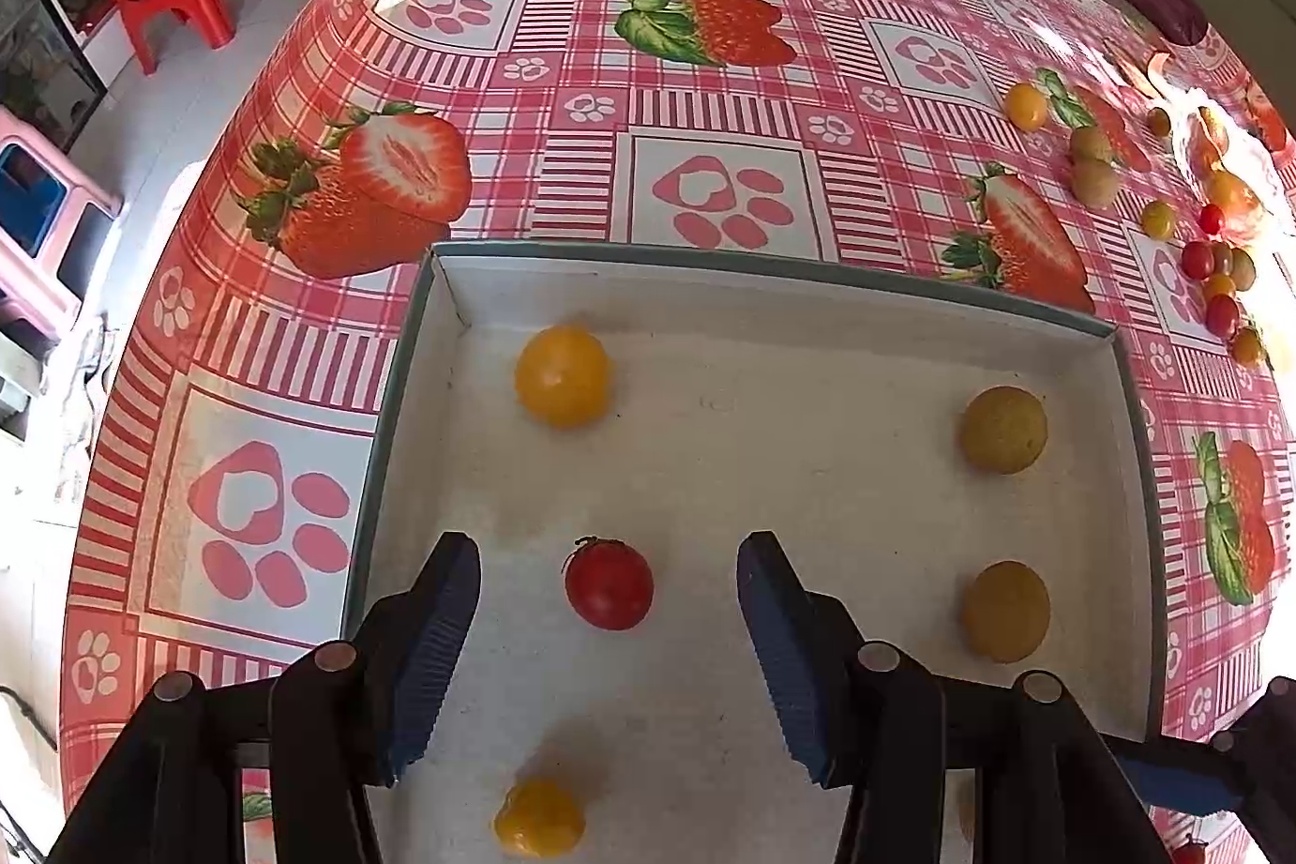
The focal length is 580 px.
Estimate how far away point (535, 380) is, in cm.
14.0
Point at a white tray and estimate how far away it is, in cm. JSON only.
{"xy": [781, 395], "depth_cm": 15.6}
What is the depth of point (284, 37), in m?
0.14
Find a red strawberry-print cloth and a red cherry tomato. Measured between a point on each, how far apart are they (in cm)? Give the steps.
Red strawberry-print cloth: pixel (239, 420), depth ~ 13.8 cm
Red cherry tomato: pixel (610, 582), depth ~ 12.2 cm
Difference across the image ~ 10.8 cm
Depth difference = 13.8 - 12.2 = 1.6 cm
Straight-line distance = sqrt(difference across the image**2 + depth difference**2) = sqrt(10.8**2 + 1.6**2) = 10.9 cm
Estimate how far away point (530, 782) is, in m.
0.11
